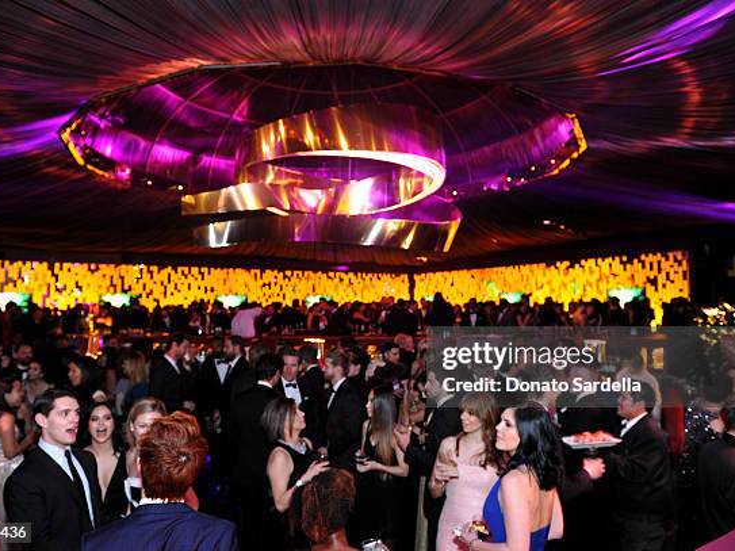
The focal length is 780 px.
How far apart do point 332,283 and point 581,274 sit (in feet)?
26.2

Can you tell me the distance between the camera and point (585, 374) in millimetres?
6023

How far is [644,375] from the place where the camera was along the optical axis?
19.8 feet

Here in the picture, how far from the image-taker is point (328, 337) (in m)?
12.9

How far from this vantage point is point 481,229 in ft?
53.5

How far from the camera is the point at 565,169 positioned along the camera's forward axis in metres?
10.3

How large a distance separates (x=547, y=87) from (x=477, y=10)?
208 centimetres

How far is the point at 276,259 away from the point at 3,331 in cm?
978

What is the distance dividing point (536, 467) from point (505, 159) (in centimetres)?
943

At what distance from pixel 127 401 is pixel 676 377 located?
5121 millimetres

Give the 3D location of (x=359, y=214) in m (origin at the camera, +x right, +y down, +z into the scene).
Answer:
(-0.11, -0.80, 10.27)

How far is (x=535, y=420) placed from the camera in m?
3.13

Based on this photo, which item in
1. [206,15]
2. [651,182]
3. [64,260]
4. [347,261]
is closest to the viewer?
[206,15]

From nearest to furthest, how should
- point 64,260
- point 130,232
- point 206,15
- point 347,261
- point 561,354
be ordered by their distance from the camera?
point 206,15
point 561,354
point 130,232
point 64,260
point 347,261

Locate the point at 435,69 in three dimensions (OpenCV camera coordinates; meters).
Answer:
(0.57, -1.74, 6.64)

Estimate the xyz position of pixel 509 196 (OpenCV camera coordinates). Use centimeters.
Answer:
(228, -126, 1265)

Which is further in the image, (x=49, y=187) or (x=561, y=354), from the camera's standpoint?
(x=49, y=187)

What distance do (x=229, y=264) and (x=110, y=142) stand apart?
1123 cm

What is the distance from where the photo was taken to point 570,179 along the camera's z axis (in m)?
10.8

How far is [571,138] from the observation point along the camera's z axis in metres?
9.39

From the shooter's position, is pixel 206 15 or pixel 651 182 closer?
pixel 206 15

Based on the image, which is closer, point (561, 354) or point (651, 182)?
point (561, 354)

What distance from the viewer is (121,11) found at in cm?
492
